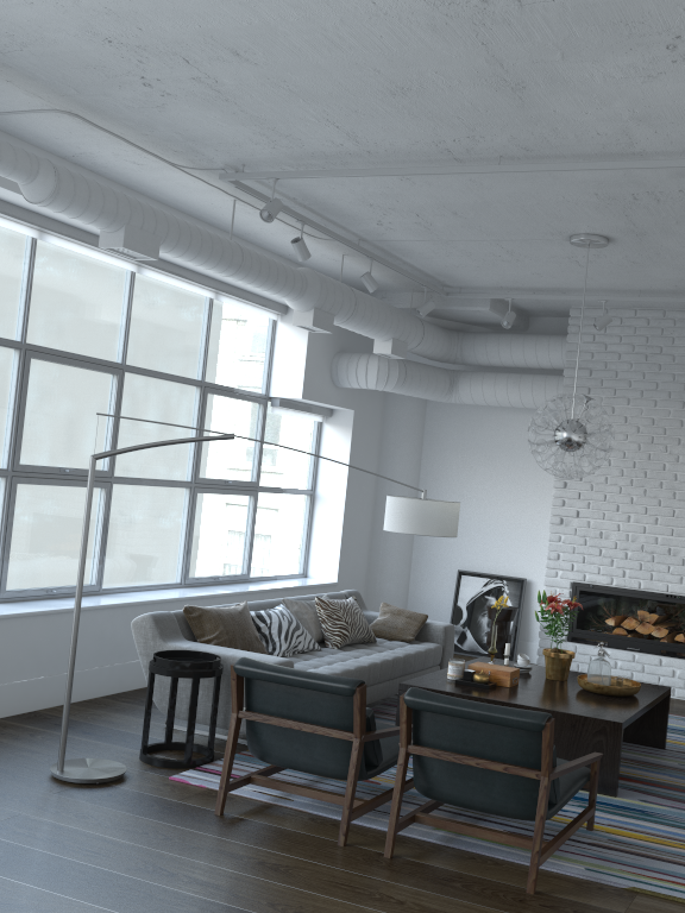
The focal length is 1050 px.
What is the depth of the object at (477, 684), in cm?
621.2
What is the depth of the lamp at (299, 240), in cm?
671.4
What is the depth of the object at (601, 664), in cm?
647.1
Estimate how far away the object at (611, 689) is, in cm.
640.7
